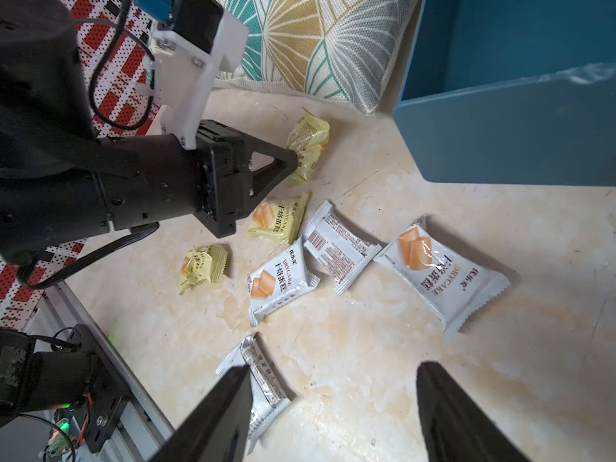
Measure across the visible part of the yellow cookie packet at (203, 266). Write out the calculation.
Physical span: about 6.0 cm
Opposite edges: (180, 274), (226, 259)
Span in pixels = sqrt((226 - 180)^2 + (274 - 259)^2) = 48 px
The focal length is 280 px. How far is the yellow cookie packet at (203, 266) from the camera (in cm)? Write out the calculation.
Distance from the camera = focal length * physical span / span in pixels = 280 * 6.0 / 48 = 35.0 cm
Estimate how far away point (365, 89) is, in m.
0.213
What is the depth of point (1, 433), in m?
0.453
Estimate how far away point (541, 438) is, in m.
0.166
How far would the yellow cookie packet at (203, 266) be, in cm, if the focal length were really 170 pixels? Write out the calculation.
Distance from the camera = focal length * physical span / span in pixels = 170 * 6.0 / 48 = 21.2 cm
